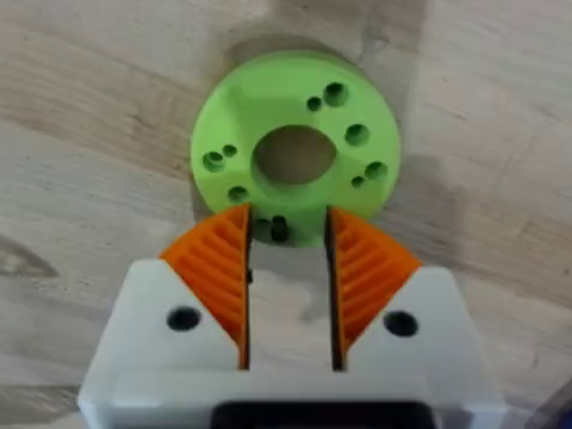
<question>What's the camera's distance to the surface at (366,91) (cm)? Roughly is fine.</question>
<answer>18</answer>
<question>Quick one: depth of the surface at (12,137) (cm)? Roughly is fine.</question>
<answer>20</answer>
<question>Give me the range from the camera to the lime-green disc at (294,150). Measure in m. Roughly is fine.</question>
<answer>0.20</answer>
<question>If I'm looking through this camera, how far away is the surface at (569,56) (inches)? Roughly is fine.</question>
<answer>7</answer>
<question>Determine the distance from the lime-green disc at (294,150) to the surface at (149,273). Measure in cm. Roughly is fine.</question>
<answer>8</answer>
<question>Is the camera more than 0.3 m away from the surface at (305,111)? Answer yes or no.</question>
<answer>No</answer>
